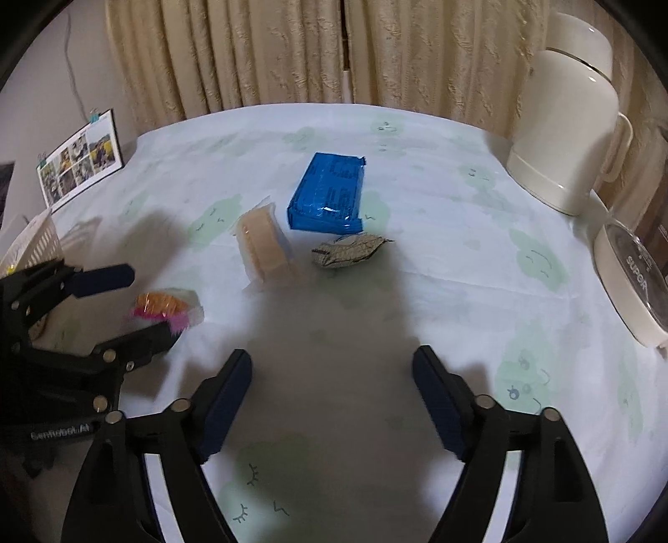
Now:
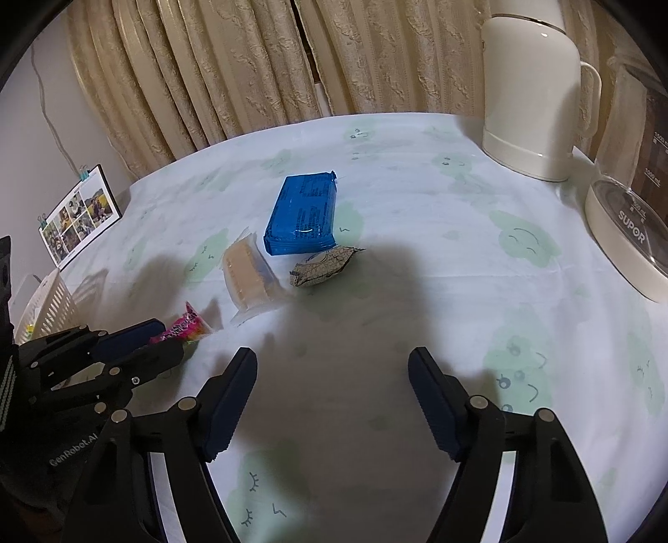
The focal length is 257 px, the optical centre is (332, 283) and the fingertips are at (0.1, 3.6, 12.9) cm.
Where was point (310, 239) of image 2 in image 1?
[337, 220]
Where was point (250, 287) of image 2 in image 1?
[270, 257]
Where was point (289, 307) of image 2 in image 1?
[308, 287]
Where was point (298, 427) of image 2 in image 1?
[309, 418]
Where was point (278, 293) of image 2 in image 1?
[298, 270]
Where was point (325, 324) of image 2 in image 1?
[347, 311]
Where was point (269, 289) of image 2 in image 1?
[290, 263]
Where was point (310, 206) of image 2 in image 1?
[340, 187]
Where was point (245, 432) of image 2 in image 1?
[246, 420]
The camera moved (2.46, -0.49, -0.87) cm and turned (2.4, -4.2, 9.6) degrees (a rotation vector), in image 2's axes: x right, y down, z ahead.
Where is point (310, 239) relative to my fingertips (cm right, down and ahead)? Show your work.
Same point in image 1: (337, 220)
Lens distortion: small
With the camera's turn undone = (337, 220) rotated by (-2.4, 4.2, -9.6) degrees = (346, 230)
Shift in x = 346 - 310 = 36 px
Pixels from centre = 346 - 332 = 14 px
Depth = (focal length * move right - pixels from centre * move ahead) / shift = (257 * 2.46 - 14 * (-0.87)) / 36 = (632.22 - (-12.18)) / 36 = 644.4 / 36 = 17.9 cm
Right of the camera = (x - centre x) * depth / focal length = (310 - 332) * 17.9 / 257 = -1.5 cm
Down from the camera = (y - centre y) * depth / focal length = (239 - 283) * 17.9 / 257 = -3.1 cm
From the fingertips = (right, down, depth) - fingertips = (-1.5, -3.1, 17.9) - (0.1, 3.6, 12.9) = (-1.6, -6.7, 5.0) cm
If I closed now, would that point be between the fingertips? no
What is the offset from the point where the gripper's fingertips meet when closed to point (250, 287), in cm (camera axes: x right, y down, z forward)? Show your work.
Same point in image 1: (270, 257)
Lens distortion: small
With the camera's turn undone = (270, 257) rotated by (-2.4, 4.2, -9.6) degrees = (287, 277)
Shift in x = 287 - 250 = 37 px
Pixels from centre = 287 - 332 = -45 px
Depth = (focal length * move right - pixels from centre * move ahead) / shift = (257 * 2.46 - (-45) * (-0.87)) / 37 = (632.22 - 39.15) / 37 = 593.07 / 37 = 16.0 cm
Right of the camera ≈ -5.3 cm
Down from the camera ≈ 0.2 cm
From the fingertips = (right, down, depth) - fingertips = (-5.3, 0.2, 16.0) - (0.1, 3.6, 12.9) = (-5.4, -3.4, 3.1) cm
If I closed now, would that point be between the fingertips? no
